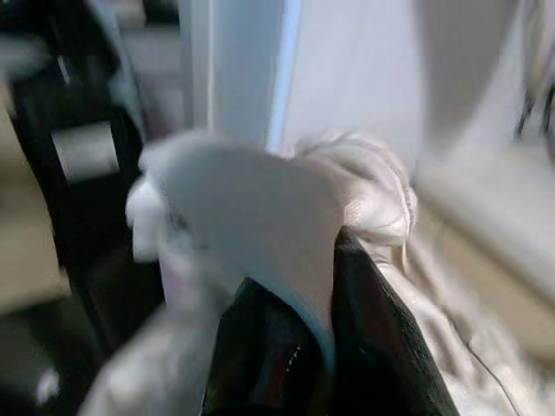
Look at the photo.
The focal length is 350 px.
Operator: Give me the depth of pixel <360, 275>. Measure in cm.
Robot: roughly 6.4 centimetres
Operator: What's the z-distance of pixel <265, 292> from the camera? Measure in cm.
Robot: roughly 6.2 centimetres
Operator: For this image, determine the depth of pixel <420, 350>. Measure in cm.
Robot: roughly 5.8 centimetres
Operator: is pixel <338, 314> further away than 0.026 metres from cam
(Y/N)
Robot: Y
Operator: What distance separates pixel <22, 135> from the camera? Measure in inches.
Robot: roughly 14.6 inches
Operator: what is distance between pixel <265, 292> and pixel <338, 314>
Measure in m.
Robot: roughly 0.013 metres
